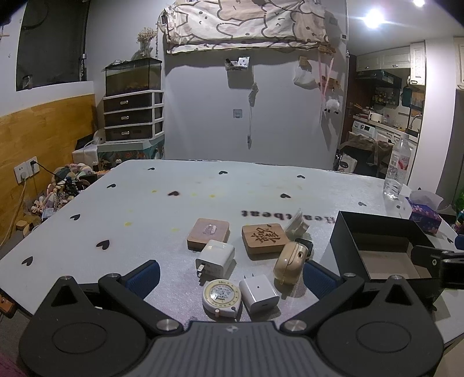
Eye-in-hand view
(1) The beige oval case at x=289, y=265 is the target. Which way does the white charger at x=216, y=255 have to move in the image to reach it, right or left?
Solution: right
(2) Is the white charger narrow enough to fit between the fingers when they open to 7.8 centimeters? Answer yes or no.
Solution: yes
